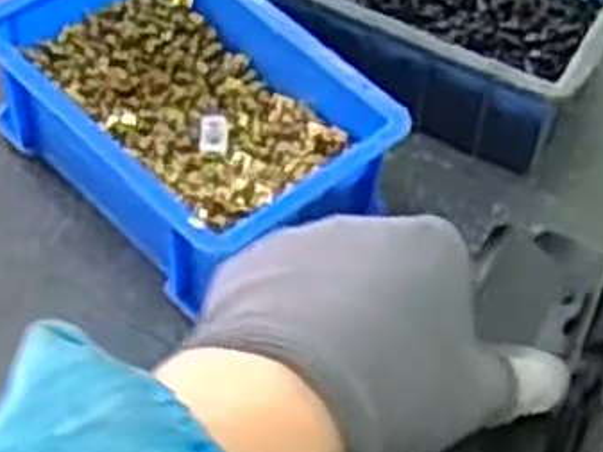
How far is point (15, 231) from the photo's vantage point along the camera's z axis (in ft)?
1.561

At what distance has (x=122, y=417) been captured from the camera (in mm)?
275

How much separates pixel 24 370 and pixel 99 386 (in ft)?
0.062

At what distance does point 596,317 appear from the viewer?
1.465 feet

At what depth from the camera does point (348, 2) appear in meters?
0.504

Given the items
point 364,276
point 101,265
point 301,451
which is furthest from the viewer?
point 101,265

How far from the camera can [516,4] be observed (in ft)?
1.738

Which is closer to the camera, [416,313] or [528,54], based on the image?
[416,313]

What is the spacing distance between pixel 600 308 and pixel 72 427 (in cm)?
24.1

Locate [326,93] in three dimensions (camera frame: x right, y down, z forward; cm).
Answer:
(1.0, -5.1, 46.7)

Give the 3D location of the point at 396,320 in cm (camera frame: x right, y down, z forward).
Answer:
(2.7, 2.7, 35.2)

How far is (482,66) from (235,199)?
11.5cm

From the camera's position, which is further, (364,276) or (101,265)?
(101,265)

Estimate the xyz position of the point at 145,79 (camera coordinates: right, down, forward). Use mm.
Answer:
(-63, -60, 497)

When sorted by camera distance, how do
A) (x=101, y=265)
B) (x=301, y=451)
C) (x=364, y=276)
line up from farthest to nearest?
(x=101, y=265)
(x=364, y=276)
(x=301, y=451)

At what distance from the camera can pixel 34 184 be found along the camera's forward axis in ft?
1.610

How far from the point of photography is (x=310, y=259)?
36.5 cm

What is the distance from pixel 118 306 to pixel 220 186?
5.8 centimetres

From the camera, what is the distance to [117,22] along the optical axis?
19.79 inches

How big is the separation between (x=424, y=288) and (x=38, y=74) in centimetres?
18.1

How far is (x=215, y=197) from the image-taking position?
444 mm

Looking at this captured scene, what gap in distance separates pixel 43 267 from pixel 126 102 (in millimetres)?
74
